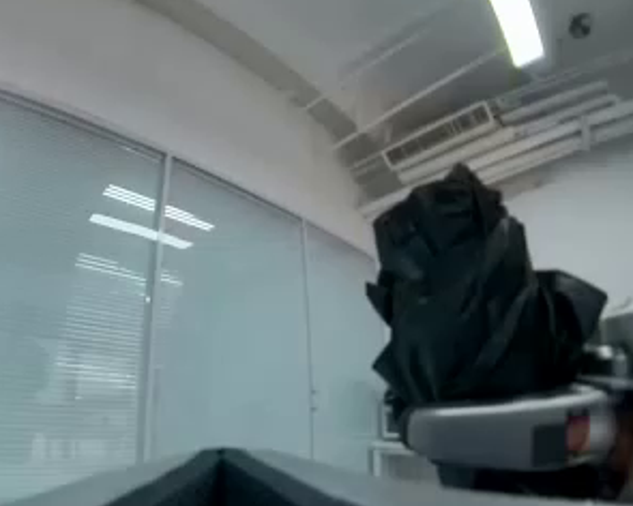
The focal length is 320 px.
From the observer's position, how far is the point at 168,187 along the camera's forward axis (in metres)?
1.920

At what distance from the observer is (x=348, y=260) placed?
138.70 inches

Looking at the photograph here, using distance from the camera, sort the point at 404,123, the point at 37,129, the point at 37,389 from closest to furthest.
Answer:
the point at 37,389 → the point at 37,129 → the point at 404,123

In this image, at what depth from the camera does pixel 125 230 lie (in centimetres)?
158.4

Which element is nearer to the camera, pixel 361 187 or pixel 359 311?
pixel 359 311

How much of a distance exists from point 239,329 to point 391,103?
298.6 centimetres

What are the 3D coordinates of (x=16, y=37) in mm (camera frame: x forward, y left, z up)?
(1261, 1680, 1459)

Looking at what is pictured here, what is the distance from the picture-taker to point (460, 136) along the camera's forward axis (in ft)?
12.249

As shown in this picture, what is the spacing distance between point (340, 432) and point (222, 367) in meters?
1.430

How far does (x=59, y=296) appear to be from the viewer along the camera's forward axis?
46.36 inches

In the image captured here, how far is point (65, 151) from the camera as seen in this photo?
4.586 ft

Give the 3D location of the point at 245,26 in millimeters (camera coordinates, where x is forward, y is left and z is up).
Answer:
(2640, 497, 2056)

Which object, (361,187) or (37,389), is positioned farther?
(361,187)

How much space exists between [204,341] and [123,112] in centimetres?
158.8

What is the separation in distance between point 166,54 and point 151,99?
1.958ft

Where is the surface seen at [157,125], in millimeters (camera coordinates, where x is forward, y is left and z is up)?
(1971, 1018, 909)

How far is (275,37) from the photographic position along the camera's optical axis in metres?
2.787

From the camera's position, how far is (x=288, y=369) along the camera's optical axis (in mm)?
2361

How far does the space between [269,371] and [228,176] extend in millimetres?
1475

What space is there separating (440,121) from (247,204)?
2619mm

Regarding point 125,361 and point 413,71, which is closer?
point 125,361

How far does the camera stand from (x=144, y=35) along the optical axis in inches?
84.00

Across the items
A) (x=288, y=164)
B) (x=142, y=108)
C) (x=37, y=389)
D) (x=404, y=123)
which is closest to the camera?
(x=37, y=389)
